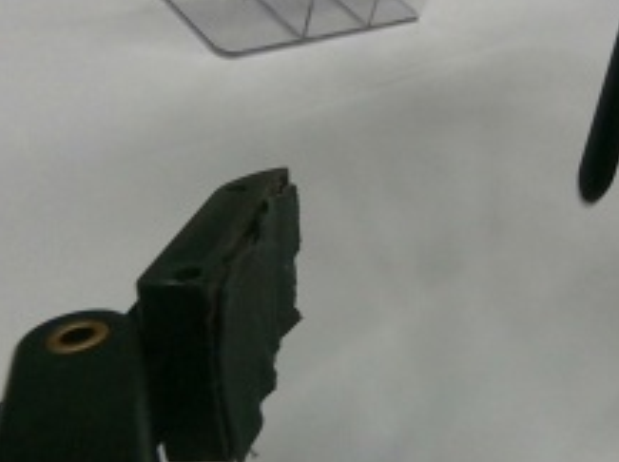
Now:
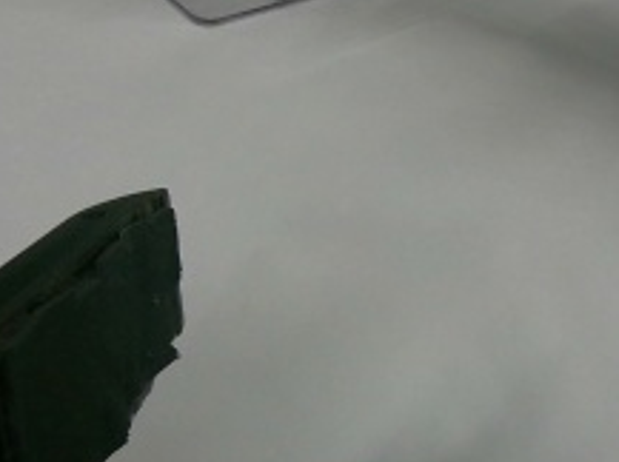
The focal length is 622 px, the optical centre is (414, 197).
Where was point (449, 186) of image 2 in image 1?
[455, 236]
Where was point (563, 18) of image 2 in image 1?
[574, 75]
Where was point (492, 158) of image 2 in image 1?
[498, 210]
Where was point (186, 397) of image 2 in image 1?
hidden
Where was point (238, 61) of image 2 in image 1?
[256, 94]
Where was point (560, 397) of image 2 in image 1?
[555, 460]
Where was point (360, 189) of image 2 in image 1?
[368, 232]
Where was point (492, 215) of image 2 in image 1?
[496, 268]
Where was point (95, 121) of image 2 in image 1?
[111, 144]
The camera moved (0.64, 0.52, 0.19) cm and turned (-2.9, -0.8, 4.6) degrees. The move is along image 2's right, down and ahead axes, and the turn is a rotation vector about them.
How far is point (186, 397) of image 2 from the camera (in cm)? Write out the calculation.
Same point in image 1: hidden, so can't triangulate
Estimated depth ~ 15.2 cm
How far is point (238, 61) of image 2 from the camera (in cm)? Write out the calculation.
Same point in image 1: (256, 94)
Lens distortion: small
Without the rotation = (256, 94) rotated by (2.9, 0.8, -4.6) degrees = (255, 75)
Disparity in x = 255 - 238 = 17 px
Pixels from centre = 255 - 414 = -159 px
Depth = (focal length * move right - pixels from centre * move ahead) / disparity = (622 * 0.64 - (-159) * 0.19) / 17 = (398.08 - (-30.21)) / 17 = 428.29 / 17 = 25.2 cm
